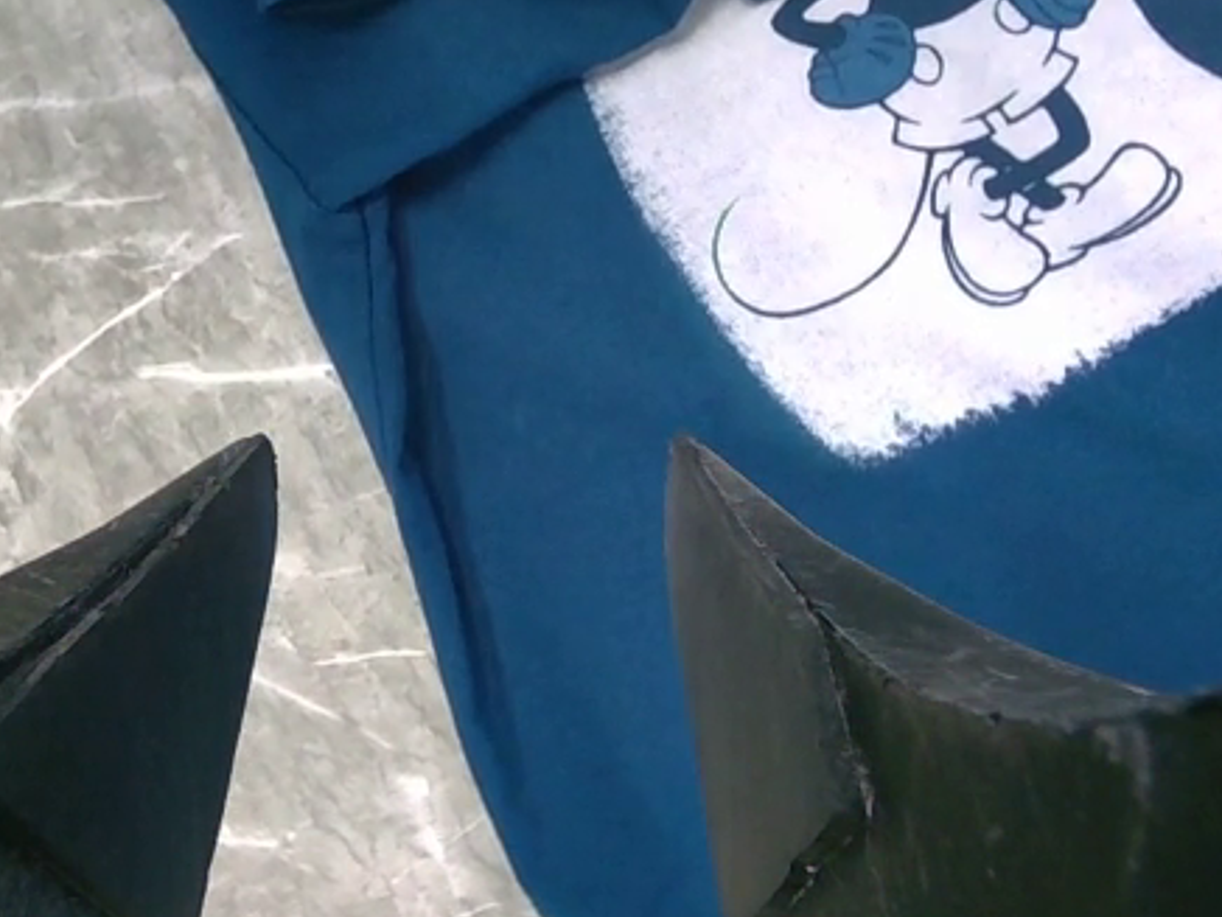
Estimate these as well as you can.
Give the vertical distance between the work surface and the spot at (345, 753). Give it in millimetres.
0

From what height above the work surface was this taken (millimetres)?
265

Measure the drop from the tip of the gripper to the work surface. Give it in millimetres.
124

